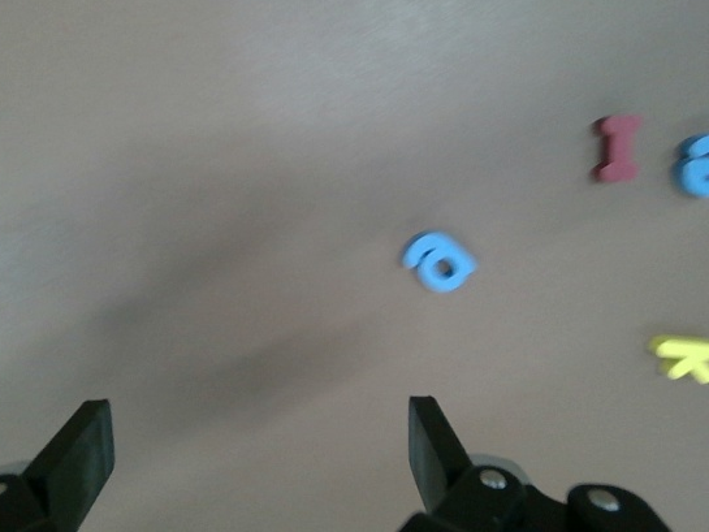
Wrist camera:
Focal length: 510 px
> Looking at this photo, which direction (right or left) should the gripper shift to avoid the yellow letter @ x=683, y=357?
Left
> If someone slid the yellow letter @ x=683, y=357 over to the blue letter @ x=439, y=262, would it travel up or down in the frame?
Up
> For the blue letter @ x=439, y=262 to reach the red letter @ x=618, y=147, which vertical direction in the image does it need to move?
Up
